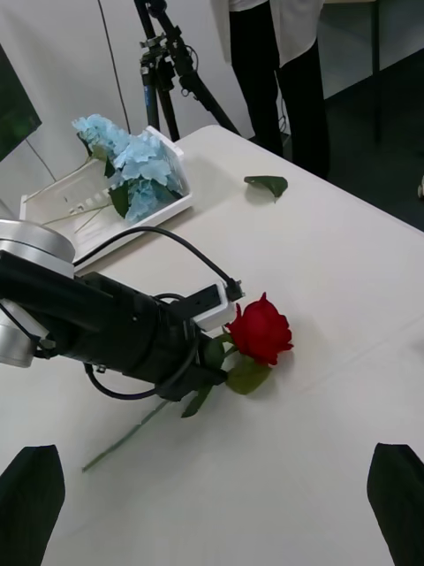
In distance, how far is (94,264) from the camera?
73.6 cm

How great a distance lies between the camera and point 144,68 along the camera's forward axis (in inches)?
43.79

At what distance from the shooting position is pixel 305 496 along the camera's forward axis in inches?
12.68

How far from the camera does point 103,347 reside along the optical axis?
0.32 metres

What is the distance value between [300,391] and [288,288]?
0.16 metres

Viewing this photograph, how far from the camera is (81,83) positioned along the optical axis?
204.8 cm

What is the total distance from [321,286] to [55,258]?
0.35 metres

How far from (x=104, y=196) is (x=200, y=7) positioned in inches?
71.99

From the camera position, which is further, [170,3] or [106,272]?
[170,3]

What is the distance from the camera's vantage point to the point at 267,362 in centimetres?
40.2

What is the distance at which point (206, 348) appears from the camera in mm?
391

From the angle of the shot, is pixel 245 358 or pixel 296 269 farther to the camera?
pixel 296 269

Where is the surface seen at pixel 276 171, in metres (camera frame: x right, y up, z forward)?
(0.149, 0.242, 0.742)

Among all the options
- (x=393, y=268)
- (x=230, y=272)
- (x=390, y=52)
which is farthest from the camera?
(x=390, y=52)

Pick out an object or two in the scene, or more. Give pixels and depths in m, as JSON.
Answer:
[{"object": "red rose", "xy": [261, 330], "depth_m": 0.394}]

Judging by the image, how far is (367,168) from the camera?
1888 millimetres

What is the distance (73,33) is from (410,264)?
7.310 feet

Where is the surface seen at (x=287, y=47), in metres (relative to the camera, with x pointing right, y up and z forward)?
(0.306, 0.905, 1.313)
